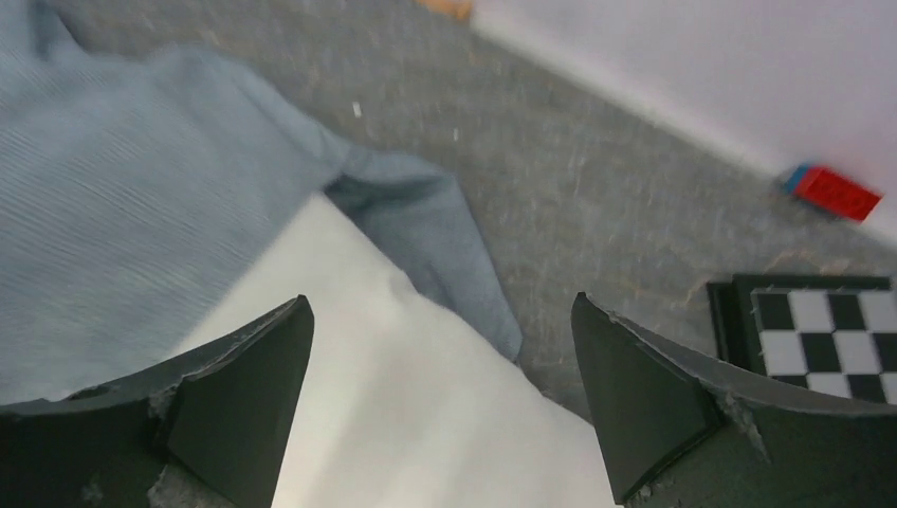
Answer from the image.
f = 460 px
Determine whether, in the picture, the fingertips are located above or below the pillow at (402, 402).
Above.
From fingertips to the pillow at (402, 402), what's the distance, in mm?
76 millimeters.
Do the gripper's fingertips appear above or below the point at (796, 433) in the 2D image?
Above.
